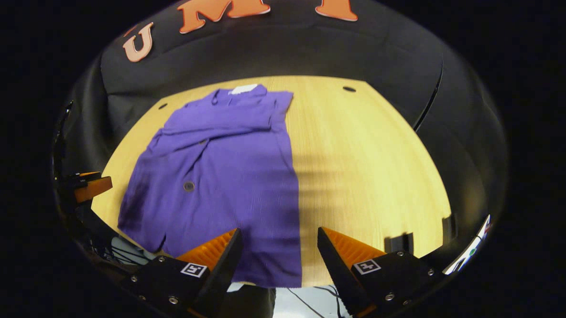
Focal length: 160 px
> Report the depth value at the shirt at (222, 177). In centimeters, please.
About 24.1 centimeters.
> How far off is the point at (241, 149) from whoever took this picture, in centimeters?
About 28.3 centimeters.
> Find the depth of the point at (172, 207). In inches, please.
About 7.7 inches.
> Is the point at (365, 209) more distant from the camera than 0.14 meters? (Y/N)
Y.
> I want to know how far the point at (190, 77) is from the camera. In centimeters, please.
About 53.9 centimeters.
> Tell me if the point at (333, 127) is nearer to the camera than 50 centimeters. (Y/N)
Y.
